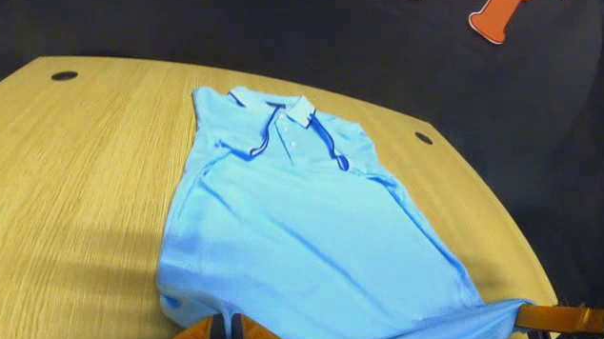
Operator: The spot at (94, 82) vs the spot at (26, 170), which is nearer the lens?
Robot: spot at (26, 170)
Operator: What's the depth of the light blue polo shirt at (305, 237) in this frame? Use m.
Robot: 0.31
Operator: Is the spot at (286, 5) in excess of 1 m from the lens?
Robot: No
